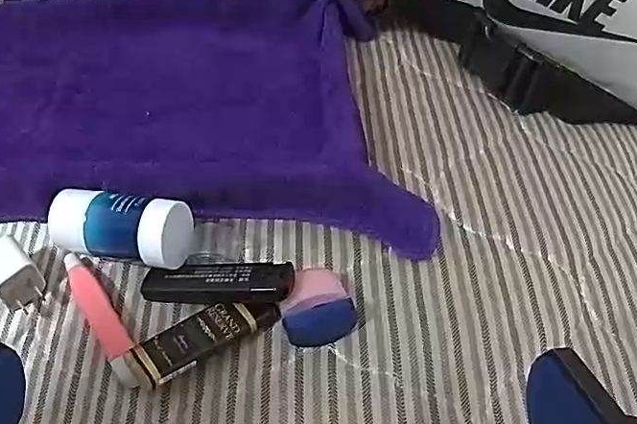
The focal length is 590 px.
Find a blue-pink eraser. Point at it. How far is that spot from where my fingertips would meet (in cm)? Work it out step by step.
Where the fingertips would meet: at (281, 340), depth: about 12.9 cm
Blue-pink eraser: at (320, 308), depth: about 27.6 cm
Ahead = object depth - fingertip depth = 27.6 - 12.9 = 14.7 cm
Right of the fingertips: about 2.0 cm
Down from the fingertips: about 2.5 cm
Straight-line distance = sqrt(ahead^2 + right^2 + down^2) = sqrt(14.7^2 + 2.0^2 + 2.5^2) = 15.0 cm
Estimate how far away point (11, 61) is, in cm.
45.6
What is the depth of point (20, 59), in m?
0.458
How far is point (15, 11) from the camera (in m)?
0.463
